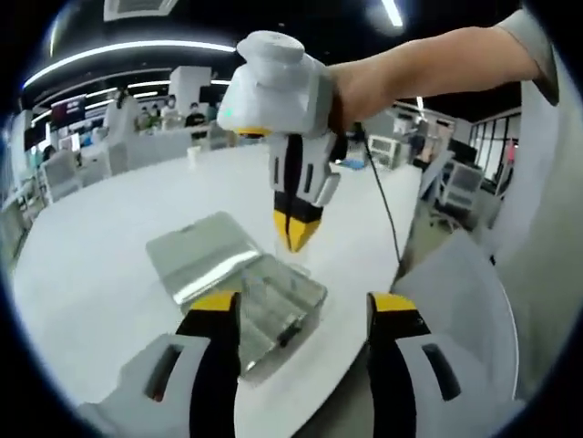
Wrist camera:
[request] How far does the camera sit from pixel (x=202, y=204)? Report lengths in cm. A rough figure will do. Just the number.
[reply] 51
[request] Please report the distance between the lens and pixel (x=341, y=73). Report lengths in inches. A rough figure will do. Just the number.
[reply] 5
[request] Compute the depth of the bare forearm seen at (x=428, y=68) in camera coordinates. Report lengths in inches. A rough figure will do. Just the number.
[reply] 5
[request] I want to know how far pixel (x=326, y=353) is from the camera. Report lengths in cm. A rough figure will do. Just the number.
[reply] 20
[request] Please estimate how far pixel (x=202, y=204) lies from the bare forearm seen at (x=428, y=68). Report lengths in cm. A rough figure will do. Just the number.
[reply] 57
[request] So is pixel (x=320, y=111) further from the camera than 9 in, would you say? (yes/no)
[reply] No.
